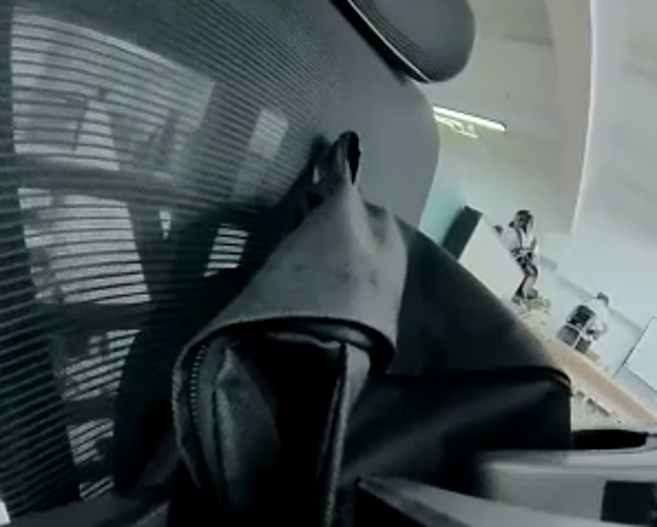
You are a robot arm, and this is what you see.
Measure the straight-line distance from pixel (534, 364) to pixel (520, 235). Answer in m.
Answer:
My estimate is 2.983 metres.
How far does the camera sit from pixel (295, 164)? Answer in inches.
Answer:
8.8 inches from the camera.
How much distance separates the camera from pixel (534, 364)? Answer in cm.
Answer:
About 14.2 centimetres.
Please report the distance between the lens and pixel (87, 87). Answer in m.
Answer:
Pixel (87, 87) sits about 0.104 metres away.
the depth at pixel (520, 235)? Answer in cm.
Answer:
269.9 centimetres from the camera.
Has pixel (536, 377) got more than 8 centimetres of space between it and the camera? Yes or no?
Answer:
yes
